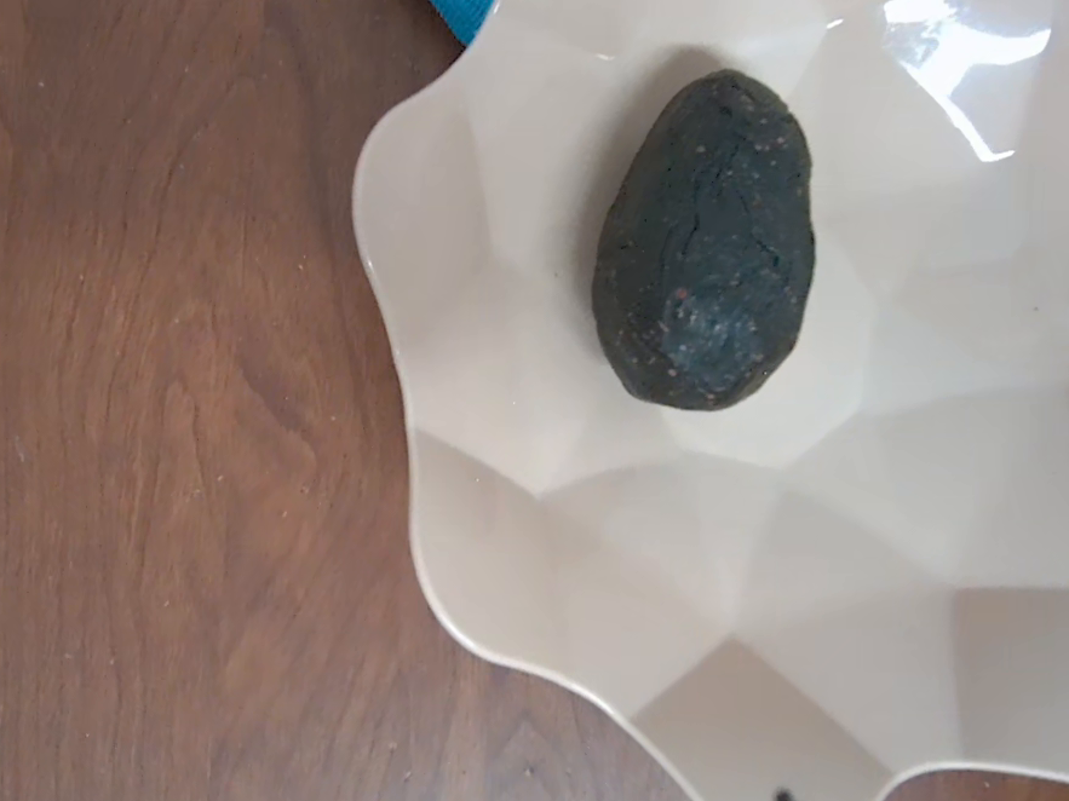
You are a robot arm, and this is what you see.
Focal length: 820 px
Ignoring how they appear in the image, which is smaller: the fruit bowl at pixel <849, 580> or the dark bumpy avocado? The dark bumpy avocado.
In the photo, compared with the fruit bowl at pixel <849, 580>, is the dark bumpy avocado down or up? Up.
